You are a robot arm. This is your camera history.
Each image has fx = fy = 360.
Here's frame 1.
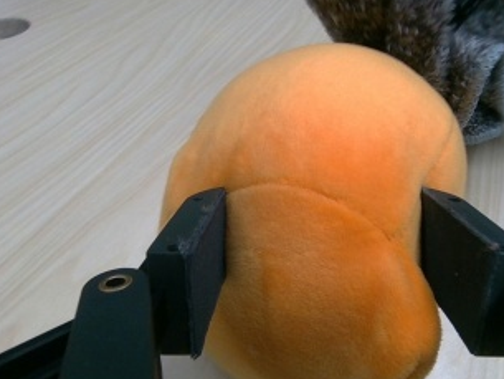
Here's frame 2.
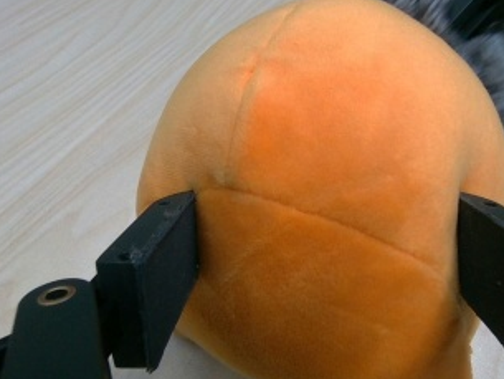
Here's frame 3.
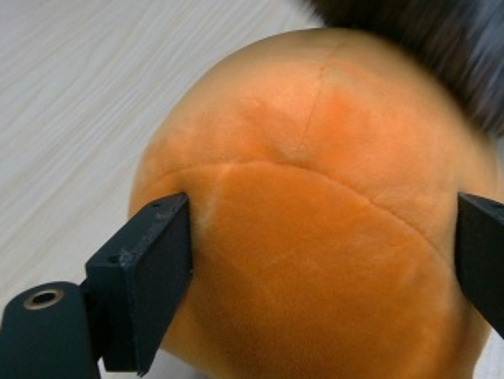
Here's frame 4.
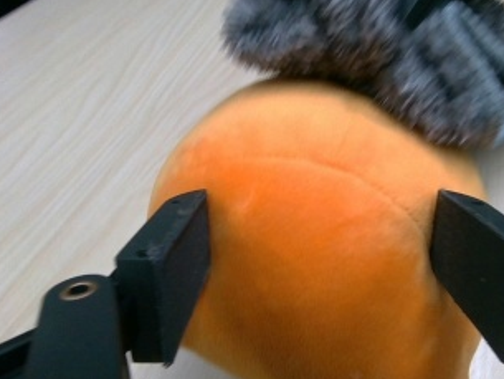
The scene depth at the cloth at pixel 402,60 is 10.5 cm.
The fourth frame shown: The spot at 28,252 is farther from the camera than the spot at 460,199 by 14.2 cm.
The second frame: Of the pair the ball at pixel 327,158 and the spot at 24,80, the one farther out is the spot at 24,80.
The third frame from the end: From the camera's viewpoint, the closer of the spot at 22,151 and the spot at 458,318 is the spot at 458,318.
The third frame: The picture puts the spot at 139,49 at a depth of 30.7 cm.
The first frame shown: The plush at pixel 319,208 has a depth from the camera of 8.1 cm.
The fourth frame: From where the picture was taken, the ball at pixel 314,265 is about 8.7 cm away.
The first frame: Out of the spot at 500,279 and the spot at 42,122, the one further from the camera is the spot at 42,122.
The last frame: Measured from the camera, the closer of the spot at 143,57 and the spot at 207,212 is the spot at 207,212.
